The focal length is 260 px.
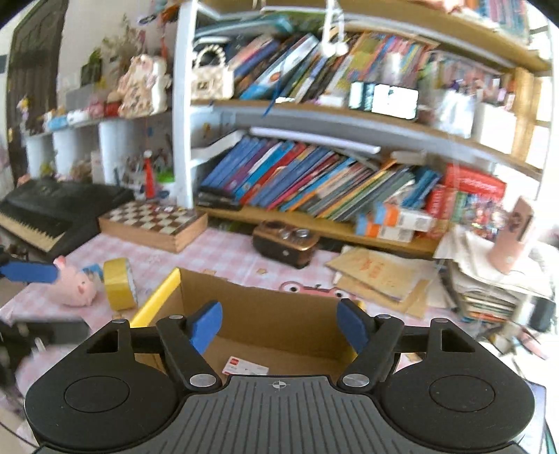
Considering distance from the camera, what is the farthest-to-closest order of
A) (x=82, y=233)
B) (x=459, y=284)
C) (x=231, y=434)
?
(x=82, y=233), (x=459, y=284), (x=231, y=434)

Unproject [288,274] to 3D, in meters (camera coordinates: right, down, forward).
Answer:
(0.016, 0.066, 0.529)

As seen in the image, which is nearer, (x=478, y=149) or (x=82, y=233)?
(x=478, y=149)

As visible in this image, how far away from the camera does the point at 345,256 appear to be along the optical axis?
590 mm

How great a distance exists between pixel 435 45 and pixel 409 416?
691 mm

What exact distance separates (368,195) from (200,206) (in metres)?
0.445

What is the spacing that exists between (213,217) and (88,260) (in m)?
0.372

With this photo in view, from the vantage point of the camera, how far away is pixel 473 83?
1.281 feet

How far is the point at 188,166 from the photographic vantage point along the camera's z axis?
0.627 metres

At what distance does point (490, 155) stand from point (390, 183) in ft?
0.896

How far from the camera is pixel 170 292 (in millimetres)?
302

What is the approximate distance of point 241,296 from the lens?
31.6 centimetres

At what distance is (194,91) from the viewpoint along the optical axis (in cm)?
53.9

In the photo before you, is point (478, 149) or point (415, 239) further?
point (415, 239)

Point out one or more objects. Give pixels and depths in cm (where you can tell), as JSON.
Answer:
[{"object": "chessboard box", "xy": [154, 219], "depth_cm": 59.6}, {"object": "pink cup", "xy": [506, 244]}, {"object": "pink pig toy", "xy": [75, 284], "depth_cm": 34.8}, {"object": "brown radio", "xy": [284, 244], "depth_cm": 53.4}, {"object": "yellow tape roll", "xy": [119, 283], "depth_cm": 35.2}, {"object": "black keyboard", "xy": [52, 209]}]

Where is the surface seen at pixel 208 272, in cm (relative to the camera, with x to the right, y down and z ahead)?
(-14.6, 6.2, 51.1)

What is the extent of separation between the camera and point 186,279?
323mm

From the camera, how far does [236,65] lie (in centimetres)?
53.1
